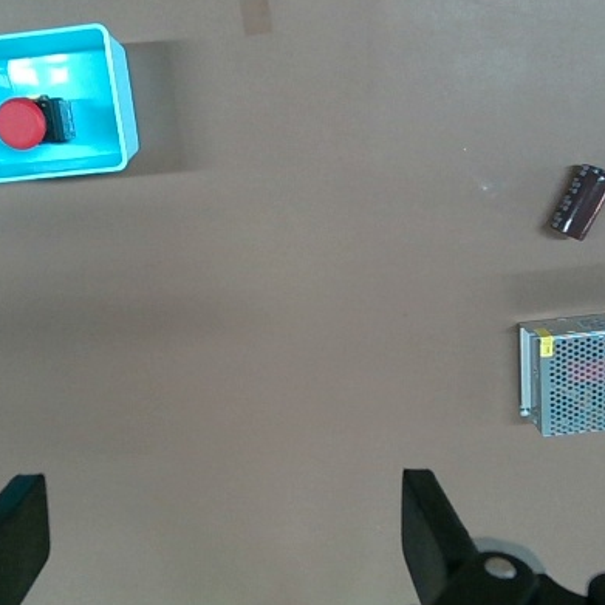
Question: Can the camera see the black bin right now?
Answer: no

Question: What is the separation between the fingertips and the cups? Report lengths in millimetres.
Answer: no cups visible

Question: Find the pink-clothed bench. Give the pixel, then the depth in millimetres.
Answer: not visible

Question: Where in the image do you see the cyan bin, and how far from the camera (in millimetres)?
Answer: 126,98, 487 millimeters

